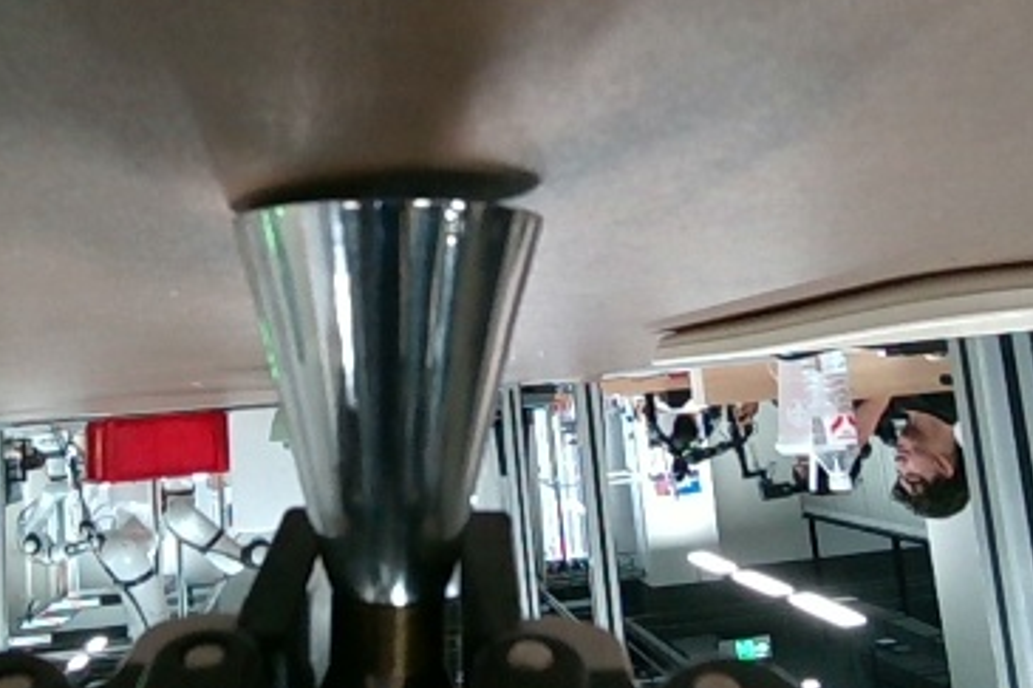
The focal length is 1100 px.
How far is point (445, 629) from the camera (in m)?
0.133
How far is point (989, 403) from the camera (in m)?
0.729
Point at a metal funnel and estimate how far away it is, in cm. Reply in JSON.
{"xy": [386, 298], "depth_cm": 12.2}
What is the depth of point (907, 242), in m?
0.250
